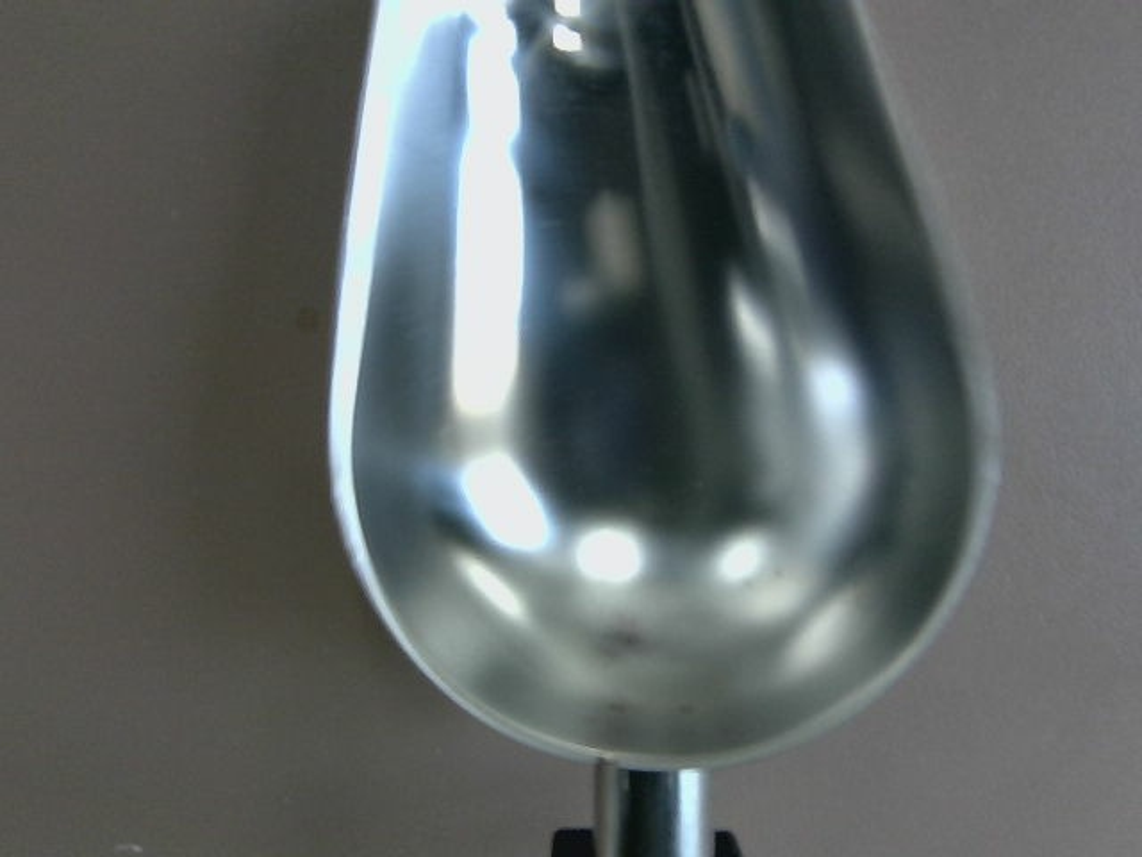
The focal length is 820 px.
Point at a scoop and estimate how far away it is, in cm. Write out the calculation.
Location: (664, 436)
Edge pixels: (331, 427), (993, 427)
Size in the image = 993 - 331 = 662 px
Physical size ≈ 11.9 cm
Distance = focal length · physical size / size in the image = 820 · 11.9 / 662 = 14.7 cm
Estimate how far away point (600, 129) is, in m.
0.15
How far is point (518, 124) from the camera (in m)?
0.14
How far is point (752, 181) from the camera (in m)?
0.15
